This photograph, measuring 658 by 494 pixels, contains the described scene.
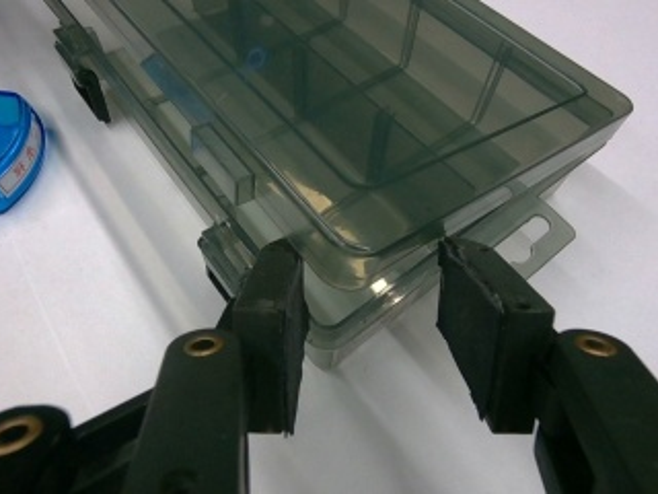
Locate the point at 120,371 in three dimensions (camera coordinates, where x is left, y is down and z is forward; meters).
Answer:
(0.066, 0.039, 0.141)

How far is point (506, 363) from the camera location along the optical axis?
7.4 centimetres

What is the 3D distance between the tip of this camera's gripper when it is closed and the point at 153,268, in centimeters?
8.8

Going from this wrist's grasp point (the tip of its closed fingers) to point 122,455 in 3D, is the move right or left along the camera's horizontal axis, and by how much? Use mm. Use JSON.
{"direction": "left", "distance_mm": 40}

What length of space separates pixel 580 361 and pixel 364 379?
8.6 cm

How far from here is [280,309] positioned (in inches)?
2.86

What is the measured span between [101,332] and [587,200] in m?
0.193

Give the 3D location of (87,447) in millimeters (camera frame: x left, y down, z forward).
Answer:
(34, 28, 62)

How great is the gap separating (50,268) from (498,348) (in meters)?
0.153

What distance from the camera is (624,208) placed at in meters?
0.184

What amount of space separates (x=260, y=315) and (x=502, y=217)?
0.254 ft

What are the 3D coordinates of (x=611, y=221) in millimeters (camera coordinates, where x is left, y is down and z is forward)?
(-116, -11, 180)

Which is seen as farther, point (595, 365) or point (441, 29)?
point (441, 29)

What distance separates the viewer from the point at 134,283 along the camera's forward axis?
0.157 metres

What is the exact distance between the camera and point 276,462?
0.129 m

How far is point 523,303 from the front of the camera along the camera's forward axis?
72 millimetres

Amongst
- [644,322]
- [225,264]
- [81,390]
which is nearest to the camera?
[225,264]

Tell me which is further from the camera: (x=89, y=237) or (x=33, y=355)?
(x=89, y=237)

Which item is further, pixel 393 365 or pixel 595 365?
pixel 393 365

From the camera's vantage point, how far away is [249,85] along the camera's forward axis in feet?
0.661

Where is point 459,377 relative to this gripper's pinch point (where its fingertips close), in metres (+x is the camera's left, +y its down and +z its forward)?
(-0.032, 0.034, 0.032)

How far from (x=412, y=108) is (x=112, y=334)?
15.0 cm

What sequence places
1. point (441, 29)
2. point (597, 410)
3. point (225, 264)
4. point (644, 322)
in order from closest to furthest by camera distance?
point (597, 410) < point (225, 264) < point (644, 322) < point (441, 29)

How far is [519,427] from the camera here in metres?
0.076

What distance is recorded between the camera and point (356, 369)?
0.144 metres

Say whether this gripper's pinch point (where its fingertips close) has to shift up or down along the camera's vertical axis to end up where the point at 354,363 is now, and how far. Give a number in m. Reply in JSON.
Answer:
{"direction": "down", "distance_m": 0.030}

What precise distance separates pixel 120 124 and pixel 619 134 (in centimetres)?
22.9
